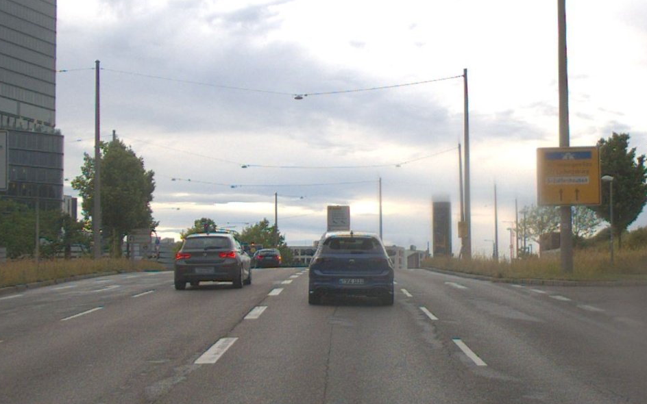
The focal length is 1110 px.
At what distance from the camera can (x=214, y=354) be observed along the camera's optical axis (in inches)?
535

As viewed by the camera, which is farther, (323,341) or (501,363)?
(323,341)

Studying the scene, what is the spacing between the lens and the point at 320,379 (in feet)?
37.5

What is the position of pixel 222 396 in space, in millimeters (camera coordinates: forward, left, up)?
(10315, 938, -1719)

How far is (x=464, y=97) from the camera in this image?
6616 cm

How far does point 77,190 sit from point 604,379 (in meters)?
68.2

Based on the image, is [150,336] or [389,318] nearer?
[150,336]

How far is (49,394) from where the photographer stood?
35.1ft

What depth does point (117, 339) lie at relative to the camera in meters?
15.9

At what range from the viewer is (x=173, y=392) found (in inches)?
419

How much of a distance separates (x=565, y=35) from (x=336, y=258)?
17.1m

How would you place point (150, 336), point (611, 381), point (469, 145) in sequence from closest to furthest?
point (611, 381)
point (150, 336)
point (469, 145)

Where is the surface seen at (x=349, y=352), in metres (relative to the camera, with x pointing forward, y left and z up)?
(13.79, -0.33, -1.80)

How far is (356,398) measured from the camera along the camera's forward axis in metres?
10.1

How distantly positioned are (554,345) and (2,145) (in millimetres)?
24760

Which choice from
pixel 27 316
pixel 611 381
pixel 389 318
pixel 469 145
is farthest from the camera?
pixel 469 145

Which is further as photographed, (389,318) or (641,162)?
(641,162)

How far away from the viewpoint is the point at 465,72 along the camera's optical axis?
218 feet

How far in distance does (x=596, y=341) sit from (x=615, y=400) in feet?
17.0

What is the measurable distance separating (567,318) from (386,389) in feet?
29.6

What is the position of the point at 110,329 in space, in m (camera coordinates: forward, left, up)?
(17.46, 3.33, -1.91)

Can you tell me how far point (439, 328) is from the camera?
17070 millimetres

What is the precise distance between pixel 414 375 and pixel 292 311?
8.90m
